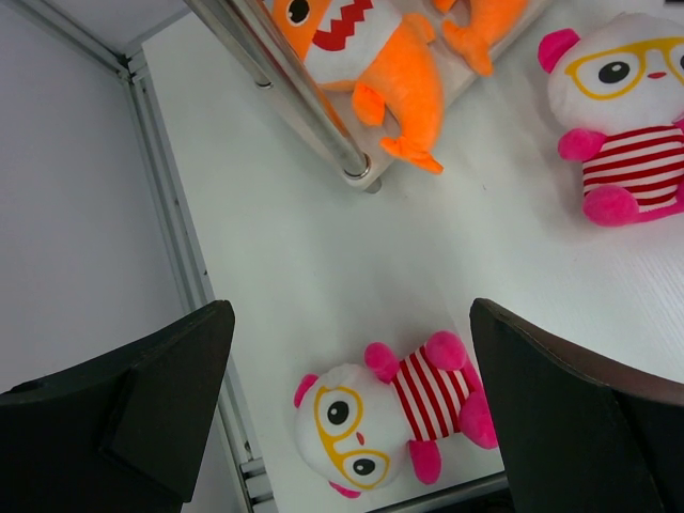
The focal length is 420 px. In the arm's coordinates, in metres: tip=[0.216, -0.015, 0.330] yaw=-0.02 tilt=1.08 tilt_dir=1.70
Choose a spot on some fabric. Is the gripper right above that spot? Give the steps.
Fabric: at (433, 394)
Spot straight below the gripper: (436, 328)
Gap right in the picture ≈ 0.000 m
Gap up in the picture ≈ -0.061 m
Picture right, in the arm's axes = (cos(yaw), sin(yaw)) = (cos(-0.02), sin(-0.02)) = (1.000, -0.020)
Picture up, in the arm's axes = (-sin(yaw), cos(yaw)) = (0.020, 1.000)
Move = gap right * picture right + gap up * picture up = 0.000 * (1.000, -0.020) + (-0.061) * (0.020, 1.000) = (-0.001, -0.061) m
Target = tip + move = (0.216, -0.015) + (-0.001, -0.061) = (0.215, -0.076) m
Length of the move = sqrt((-0.001)^2 + (-0.061)^2) = 0.061 m
Lined up (within 0.02 m)? 0.061 >= 0.02, so no
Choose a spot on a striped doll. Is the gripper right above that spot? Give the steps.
Striped doll: at (378, 416)
Spot straight below the gripper: (436, 328)
Gap right in the picture ≈ -0.047 m
Gap up in the picture ≈ -0.079 m
Picture right, in the arm's axes = (cos(yaw), sin(yaw)) = (cos(-0.02), sin(-0.02)) = (1.000, -0.020)
Picture up, in the arm's axes = (-sin(yaw), cos(yaw)) = (0.020, 1.000)
Move = gap right * picture right + gap up * picture up = -0.047 * (1.000, -0.020) + (-0.079) * (0.020, 1.000) = (-0.049, -0.078) m
Target = tip + move = (0.216, -0.015) + (-0.049, -0.078) = (0.167, -0.093) m
Length of the move = sqrt((-0.049)^2 + (-0.078)^2) = 0.092 m
Lined up (within 0.02 m)? 0.092 >= 0.02, so no
